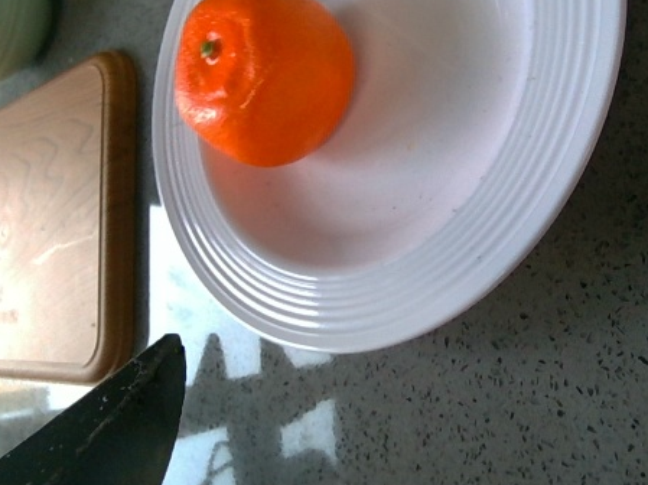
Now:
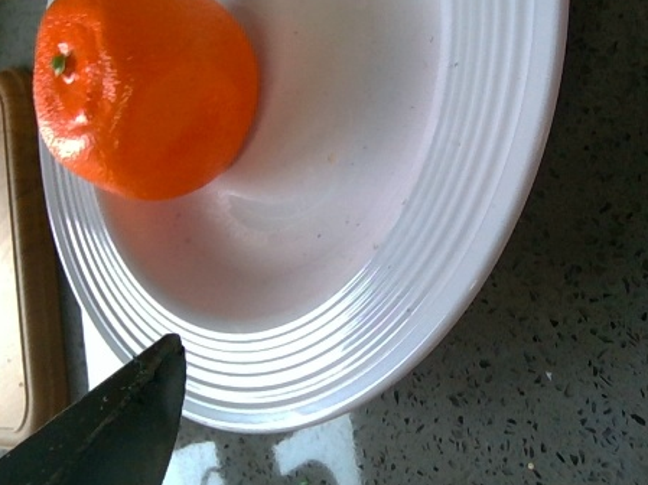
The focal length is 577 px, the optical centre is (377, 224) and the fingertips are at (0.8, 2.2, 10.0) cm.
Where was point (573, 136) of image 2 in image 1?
[611, 143]
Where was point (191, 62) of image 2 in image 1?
[313, 57]
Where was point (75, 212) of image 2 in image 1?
[181, 173]
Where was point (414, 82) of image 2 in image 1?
[489, 92]
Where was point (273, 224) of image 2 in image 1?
[354, 196]
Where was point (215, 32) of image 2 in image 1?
[331, 36]
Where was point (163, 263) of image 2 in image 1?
[255, 219]
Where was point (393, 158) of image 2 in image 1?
[465, 150]
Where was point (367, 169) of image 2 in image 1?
[441, 157]
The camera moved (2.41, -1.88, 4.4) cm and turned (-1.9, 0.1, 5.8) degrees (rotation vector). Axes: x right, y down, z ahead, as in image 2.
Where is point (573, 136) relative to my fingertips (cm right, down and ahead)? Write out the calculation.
Match in image 1: (611, 143)
Lens distortion: small
With the camera's turn undone = (611, 143) rotated by (1.9, -0.1, -5.8) degrees = (601, 100)
Parallax in y = 100 - 136 = -36 px
Pixels from centre = 100 - 224 = -124 px
Depth = (focal length × move down - pixels from centre × move ahead) / parallax = (577 × (-1.88) - (-124) × 4.4) / (-36) = (-1084.76 - (-545.6)) / (-36) = -539.16 / (-36) = 15.0 cm
Right of the camera = (x - centre x) × depth / focal length = (573 - 377) × 15.0 / 577 = 5.1 cm
Down from the camera = (y - centre y) × depth / focal length = (136 - 224) × 15.0 / 577 = -2.3 cm
Offset = (right, down, depth) - fingertips = (5.1, -2.3, 15.0) - (0.8, 2.2, 10.0) = (4.3, -4.5, 5.0) cm
Between the fingers? no
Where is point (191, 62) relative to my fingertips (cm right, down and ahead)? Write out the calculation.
Match in image 1: (313, 57)
Lens distortion: small
With the camera's turn undone = (313, 57) rotated by (1.9, -0.1, -5.8) degrees = (294, 44)
Parallax in x = 294 - 191 = 103 px
Pixels from centre = 294 - 377 = -83 px
Depth = (focal length × move right - pixels from centre × move ahead) / parallax = (577 × 2.41 - (-83) × 4.4) / 103 = (1390.57 - (-365.2)) / 103 = 1755.77 / 103 = 17.0 cm
Right of the camera = (x - centre x) × depth / focal length = (191 - 377) × 17.0 / 577 = -5.5 cm
Down from the camera = (y - centre y) × depth / focal length = (62 - 224) × 17.0 / 577 = -4.8 cm
Offset = (right, down, depth) - fingertips = (-5.5, -4.8, 17.0) - (0.8, 2.2, 10.0) = (-6.3, -7.0, 7.0) cm
Between the fingers? no
